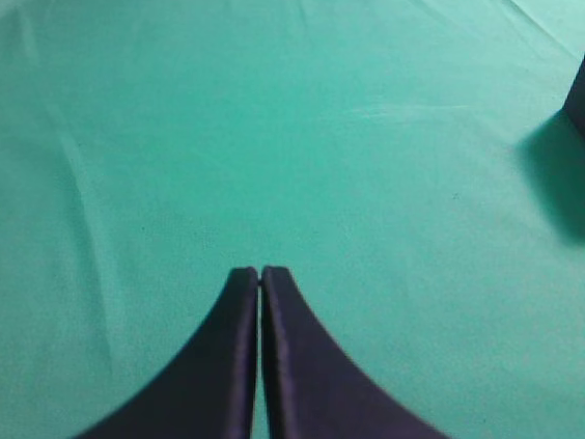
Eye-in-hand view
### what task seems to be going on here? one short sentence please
it's not clear, since the gripper is just over a mostly empty green cloth and isn't handling anything.

### which way to nudge the arm for the point at pixel (577, 99), left or right
Right.

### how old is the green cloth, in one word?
unknown

### Advance the TCP 10 centimetres along its approach direction: would it remain short of the point at pixel (577, 99)?
Yes.

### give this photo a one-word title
gripper

